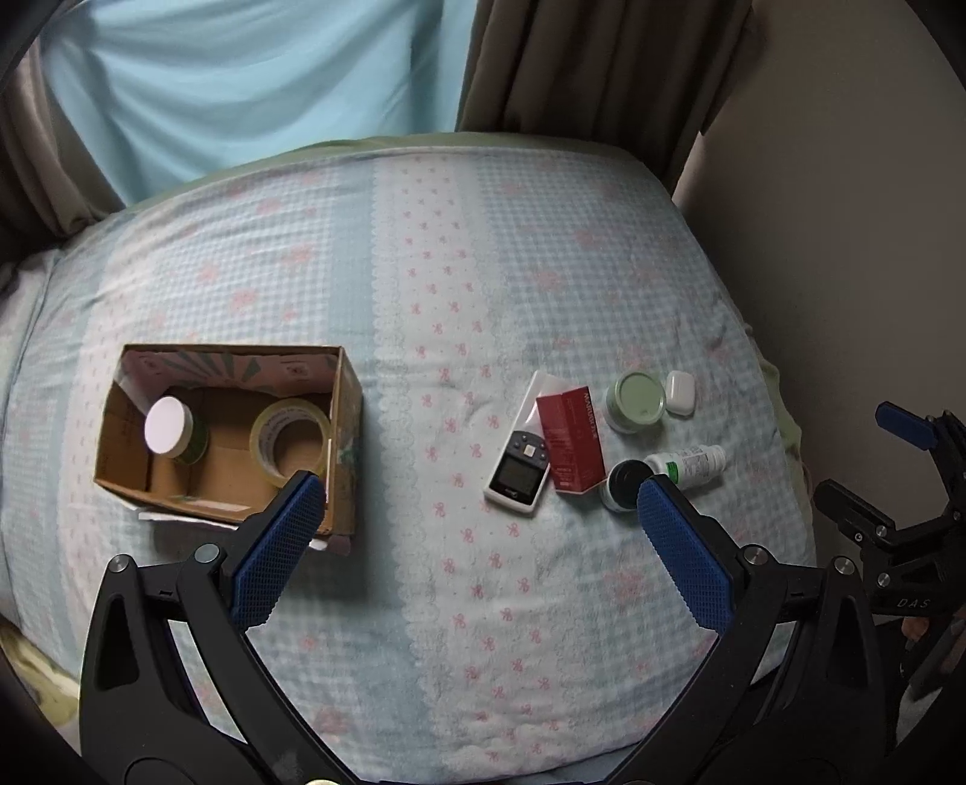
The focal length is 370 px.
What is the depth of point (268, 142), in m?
0.731
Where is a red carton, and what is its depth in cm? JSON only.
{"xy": [568, 421], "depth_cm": 35.6}
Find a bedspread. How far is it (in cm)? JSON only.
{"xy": [474, 642], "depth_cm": 30.0}
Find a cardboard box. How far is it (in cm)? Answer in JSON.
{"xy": [226, 385], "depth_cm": 37.3}
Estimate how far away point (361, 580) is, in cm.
32.0
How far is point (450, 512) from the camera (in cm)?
36.8
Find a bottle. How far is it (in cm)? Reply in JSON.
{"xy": [692, 467], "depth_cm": 36.0}
